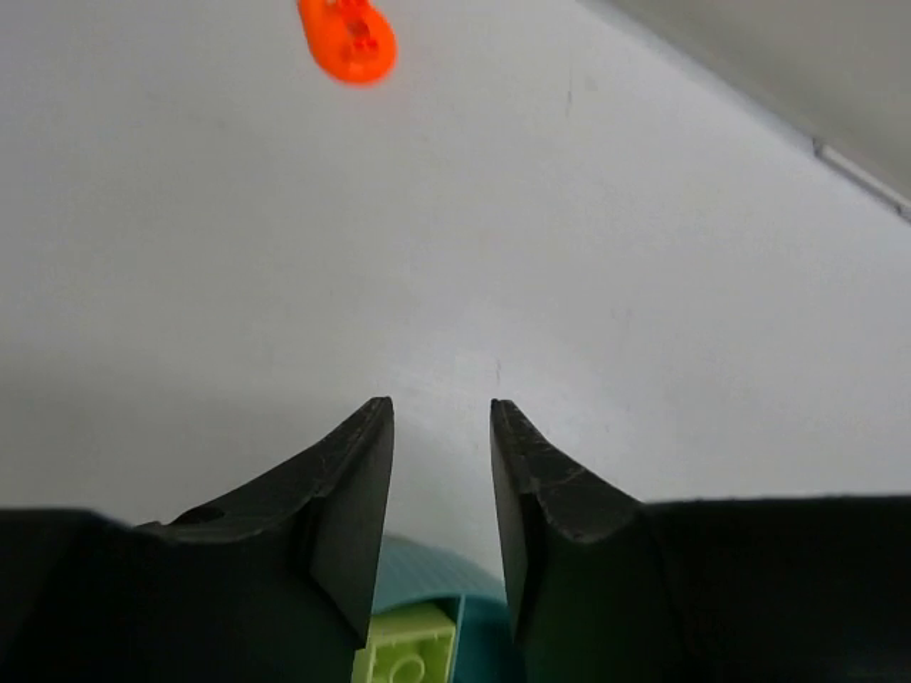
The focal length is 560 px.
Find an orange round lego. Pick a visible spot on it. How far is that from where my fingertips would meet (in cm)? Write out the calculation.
Where the fingertips would meet: pixel (437, 410), depth ≈ 14.9 cm
Orange round lego: pixel (349, 36), depth ≈ 28.9 cm
Ahead = object depth - fingertip depth = 28.9 - 14.9 = 14.0 cm
Right of the fingertips ≈ -5.2 cm
Down from the fingertips ≈ -18.0 cm
Total distance = sqrt(ahead^2 + right^2 + down^2) = sqrt(14.0^2 + (-5.2)^2 + (-18.0)^2) = 23.4 cm
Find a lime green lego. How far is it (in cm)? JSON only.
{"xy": [409, 639], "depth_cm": 20.2}
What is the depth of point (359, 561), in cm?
11.1
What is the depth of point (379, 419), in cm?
13.5
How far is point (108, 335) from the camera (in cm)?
24.9
